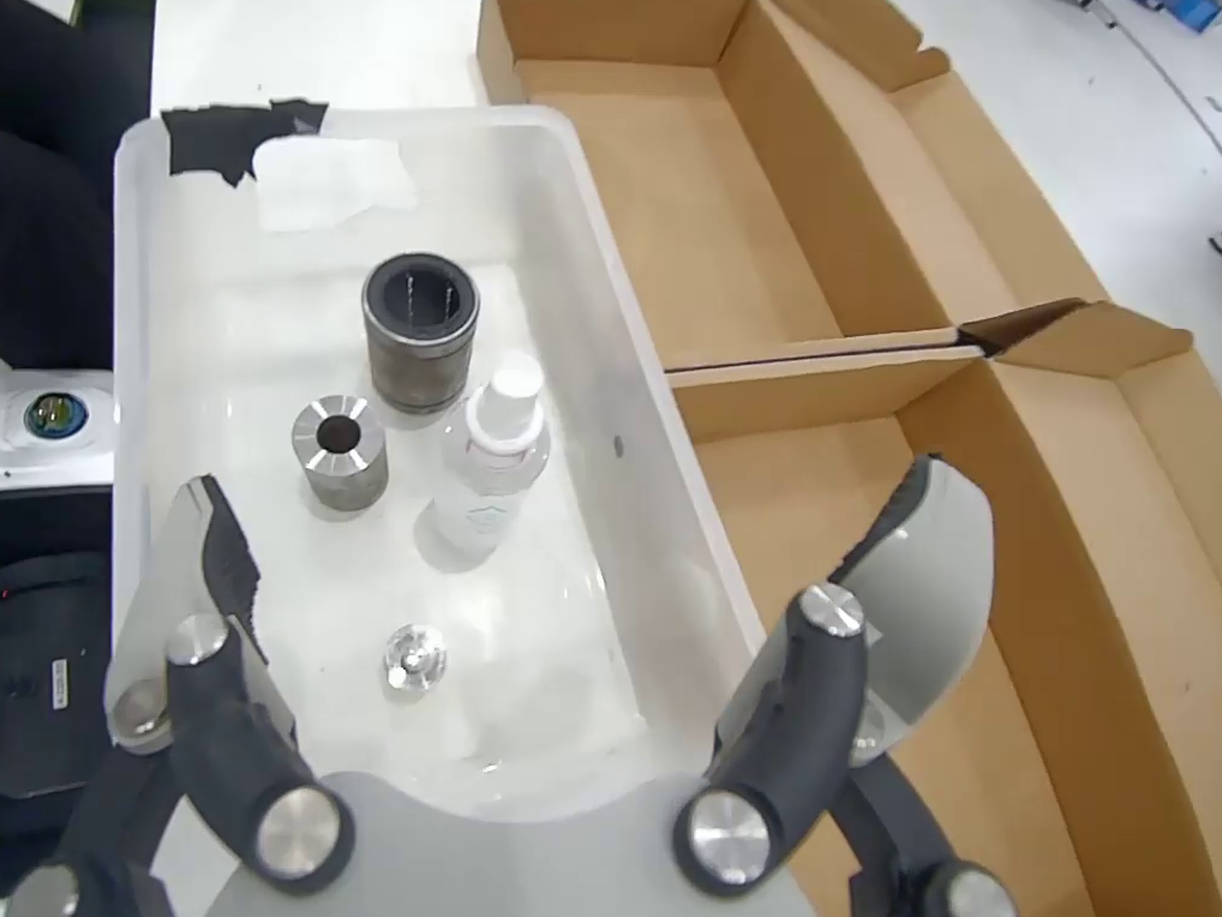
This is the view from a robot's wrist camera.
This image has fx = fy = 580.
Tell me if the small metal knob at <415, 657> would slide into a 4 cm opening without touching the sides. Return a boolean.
true

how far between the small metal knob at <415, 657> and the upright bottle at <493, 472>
approx. 105 mm

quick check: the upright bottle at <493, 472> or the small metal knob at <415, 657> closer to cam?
the upright bottle

